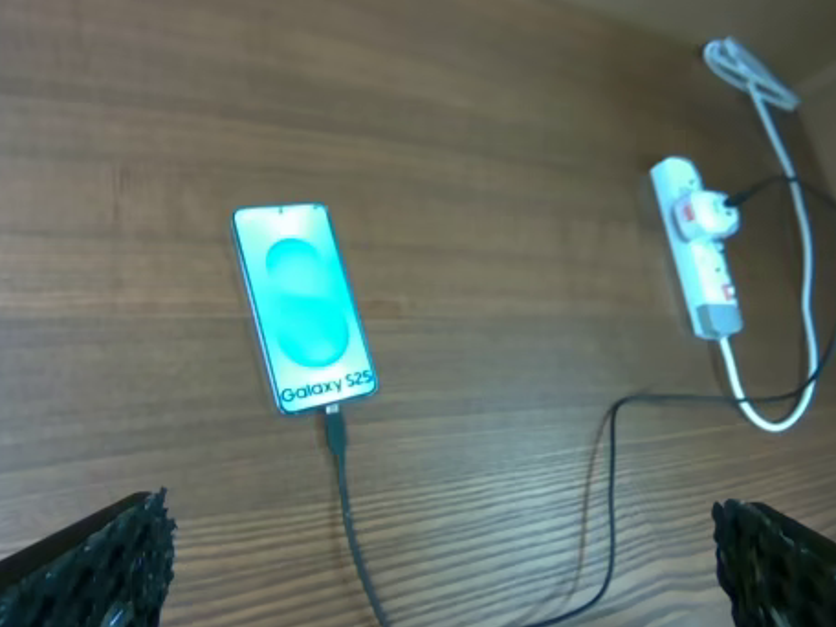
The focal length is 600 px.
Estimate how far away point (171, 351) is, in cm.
36.0
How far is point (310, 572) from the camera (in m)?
0.36
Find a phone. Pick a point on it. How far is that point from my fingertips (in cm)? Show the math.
Where the fingertips would meet: at (451, 527), depth ≈ 9.5 cm
Phone: at (312, 336), depth ≈ 39.9 cm
Ahead = object depth - fingertip depth = 39.9 - 9.5 = 30.4 cm
Right of the fingertips ≈ -9.7 cm
Down from the fingertips ≈ -2.1 cm
Total distance = √(ahead² + right² + down²) = √(30.4² + (-9.7)² + (-2.1)²) = 32.0 cm
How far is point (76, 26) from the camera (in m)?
0.39
